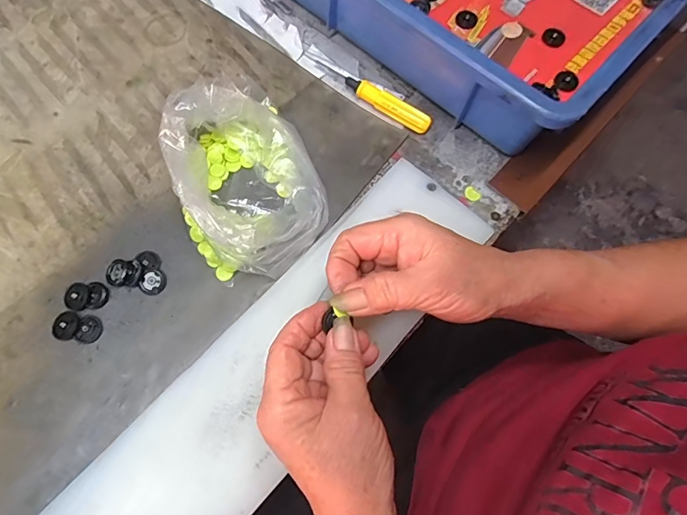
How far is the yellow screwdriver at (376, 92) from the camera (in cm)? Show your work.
Edge pixels: (307, 55), (430, 129)
Physical size across the line of sight ≈ 12.6 cm
Size in the image = √((430 - 307)² + (129 - 55)²) = 144 px
Focal length ≈ 450 px
Distance from the camera = focal length · physical size / size in the image = 450 · 12.6 / 144 = 39.4 cm
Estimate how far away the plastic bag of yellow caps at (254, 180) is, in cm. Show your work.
Edge pixels: (192, 85), (281, 276)
Physical size across the line of sight ≈ 15.8 cm
Size in the image = √((281 - 192)² + (276 - 85)²) = 211 px
Distance from the camera = focal length · physical size / size in the image = 450 · 15.8 / 211 = 33.7 cm
